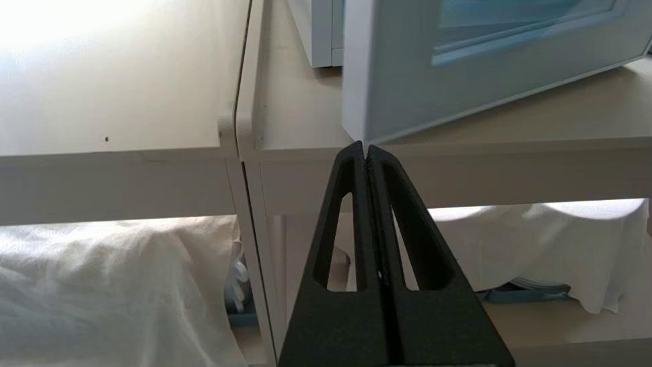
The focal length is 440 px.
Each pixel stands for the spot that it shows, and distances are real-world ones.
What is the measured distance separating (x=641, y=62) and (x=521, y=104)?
0.199 m

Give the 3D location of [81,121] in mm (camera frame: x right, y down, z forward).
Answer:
(-234, -59, 421)

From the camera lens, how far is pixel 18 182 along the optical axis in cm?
40.7

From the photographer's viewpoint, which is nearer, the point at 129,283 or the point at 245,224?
the point at 245,224

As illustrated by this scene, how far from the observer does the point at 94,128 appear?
41.2 cm

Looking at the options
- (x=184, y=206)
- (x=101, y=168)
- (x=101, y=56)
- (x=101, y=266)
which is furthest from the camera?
(x=101, y=266)

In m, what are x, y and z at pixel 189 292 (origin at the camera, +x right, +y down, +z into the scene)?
(-0.214, 0.170, 0.691)

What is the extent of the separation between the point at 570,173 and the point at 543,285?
1.404 ft

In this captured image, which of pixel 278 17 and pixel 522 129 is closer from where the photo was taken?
pixel 522 129

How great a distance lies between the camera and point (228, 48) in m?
0.524

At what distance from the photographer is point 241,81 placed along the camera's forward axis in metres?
0.427

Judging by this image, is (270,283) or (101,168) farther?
(270,283)

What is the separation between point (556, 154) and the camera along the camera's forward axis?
43.1 centimetres

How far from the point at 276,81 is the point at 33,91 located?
0.829 ft

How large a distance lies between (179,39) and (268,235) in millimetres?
265

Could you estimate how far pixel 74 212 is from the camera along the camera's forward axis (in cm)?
44.3

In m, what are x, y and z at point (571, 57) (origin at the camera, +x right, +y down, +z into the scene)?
(0.250, -0.129, 0.449)

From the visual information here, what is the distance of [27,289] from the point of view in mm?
690

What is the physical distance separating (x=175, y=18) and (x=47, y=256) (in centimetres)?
41.6

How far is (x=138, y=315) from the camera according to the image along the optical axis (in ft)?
2.319

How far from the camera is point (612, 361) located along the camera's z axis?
852 millimetres

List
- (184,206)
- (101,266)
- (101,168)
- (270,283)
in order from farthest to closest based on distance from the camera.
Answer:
1. (101,266)
2. (270,283)
3. (184,206)
4. (101,168)

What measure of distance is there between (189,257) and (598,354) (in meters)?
0.765
